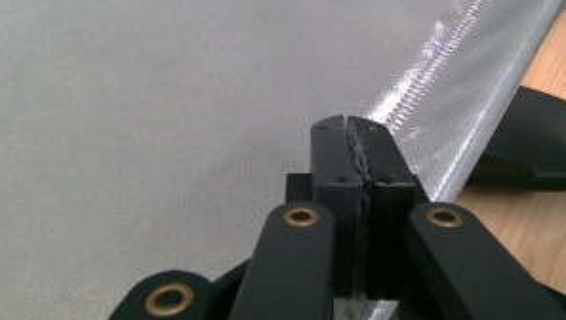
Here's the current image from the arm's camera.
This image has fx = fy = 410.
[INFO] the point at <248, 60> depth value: 6 in
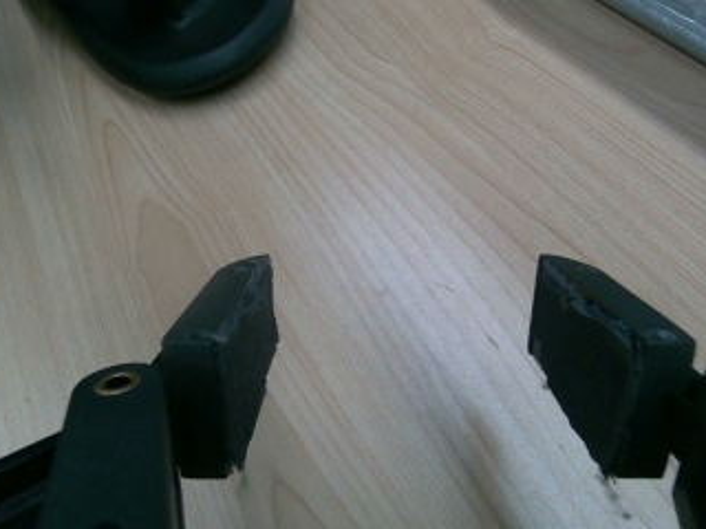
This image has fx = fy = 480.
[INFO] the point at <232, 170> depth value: 8 in
